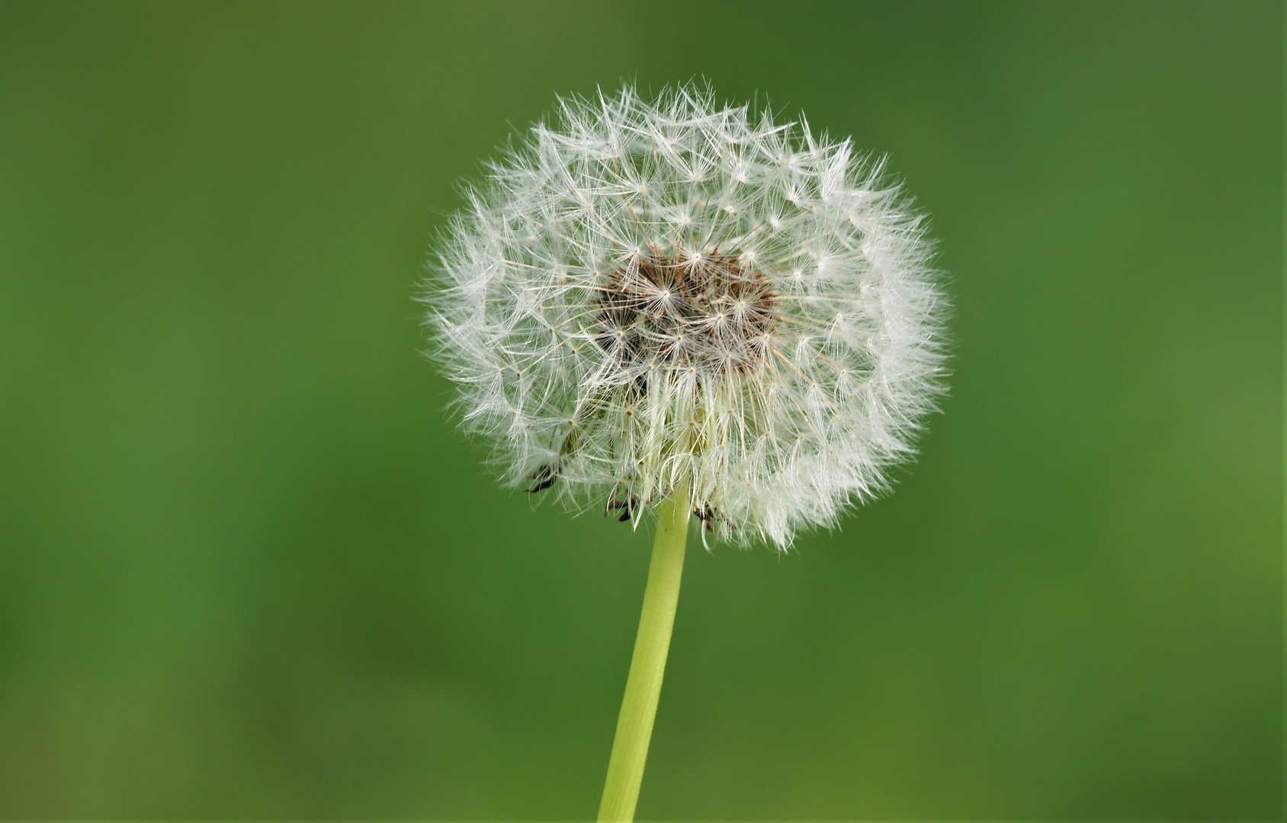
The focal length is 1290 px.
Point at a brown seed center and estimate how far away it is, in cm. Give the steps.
Pixel: (688, 314)
Edges: (598, 310), (779, 318)
Size in pixels = sqrt((779 - 598)^2 + (318 - 310)^2) = 181 px
Real size ≈ 1.5 cm
Distance from the camera = focal length * real size / size in pixels = 1290 * 1.5 / 181 = 10.7 cm
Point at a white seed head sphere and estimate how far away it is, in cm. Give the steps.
Pixel: (690, 315)
Edges: (439, 254), (941, 377)
Size in pixels = sqrt((941 - 439)^2 + (377 - 254)^2) = 517 px
Real size ≈ 4.5 cm
Distance from the camera = focal length * real size / size in pixels = 1290 * 4.5 / 517 = 11.2 cm
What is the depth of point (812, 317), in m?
0.113
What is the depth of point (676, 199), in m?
0.113
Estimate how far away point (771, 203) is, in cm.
11.4
